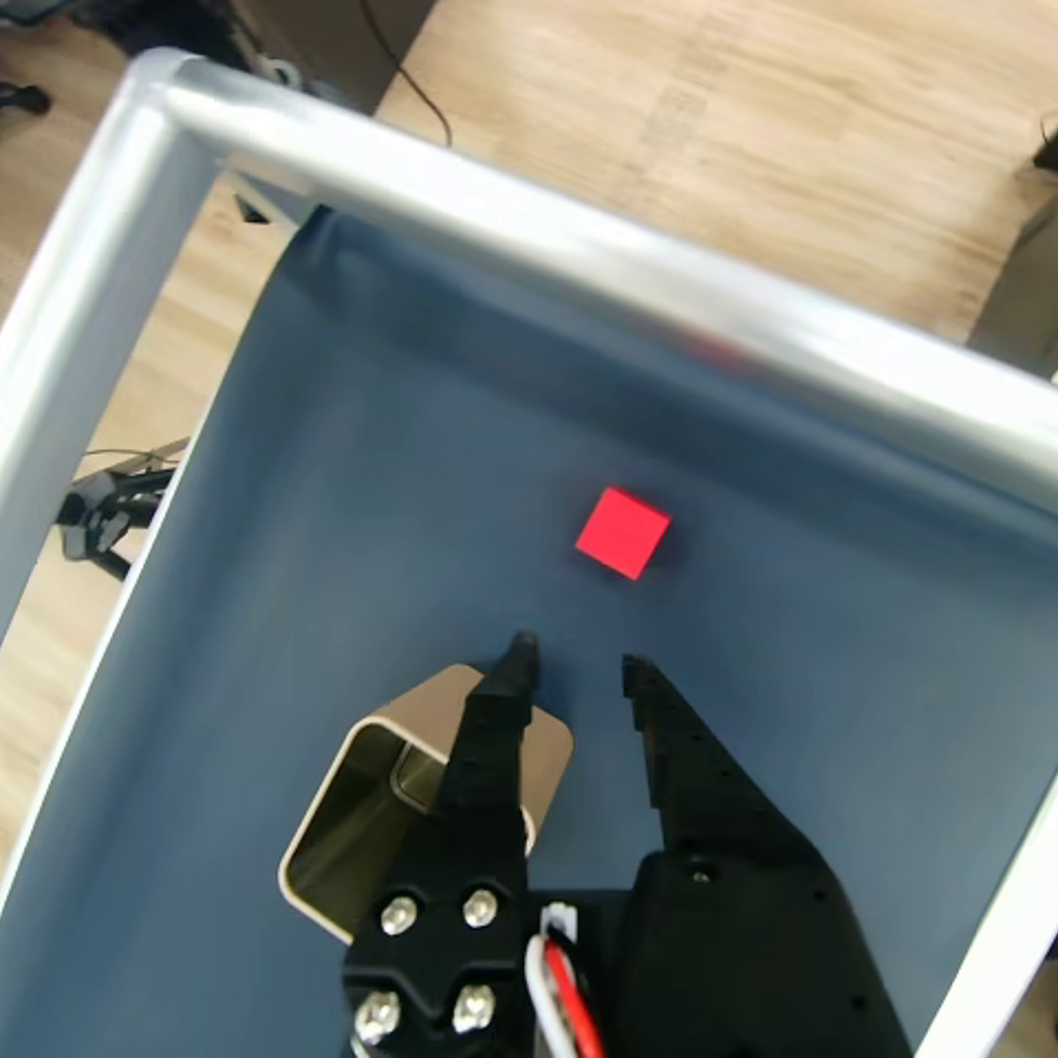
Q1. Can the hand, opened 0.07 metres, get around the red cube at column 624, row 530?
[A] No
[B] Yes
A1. [B]

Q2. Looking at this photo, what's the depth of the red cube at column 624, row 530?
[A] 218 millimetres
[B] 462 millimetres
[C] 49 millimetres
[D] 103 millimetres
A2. [A]

